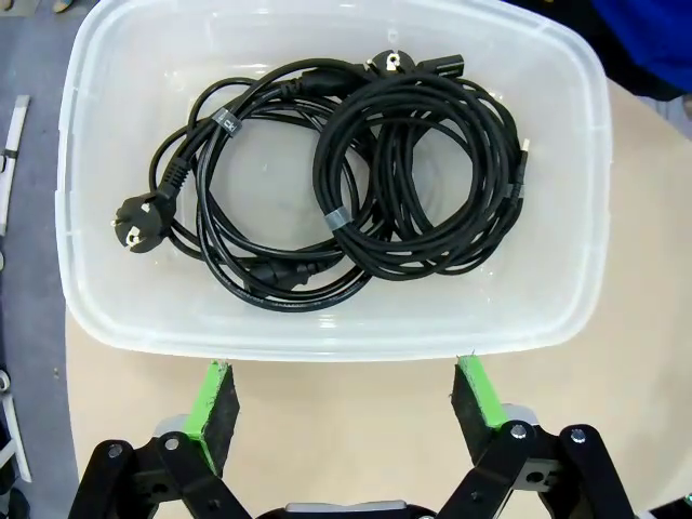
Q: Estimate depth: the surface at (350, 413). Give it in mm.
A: 340
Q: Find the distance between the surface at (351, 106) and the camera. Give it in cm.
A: 22.8
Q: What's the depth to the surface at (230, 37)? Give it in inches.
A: 9.0
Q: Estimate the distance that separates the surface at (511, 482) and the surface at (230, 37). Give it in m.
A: 0.282
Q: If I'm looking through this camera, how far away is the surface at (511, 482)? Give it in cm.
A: 7.5
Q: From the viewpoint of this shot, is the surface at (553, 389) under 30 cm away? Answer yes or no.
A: No.
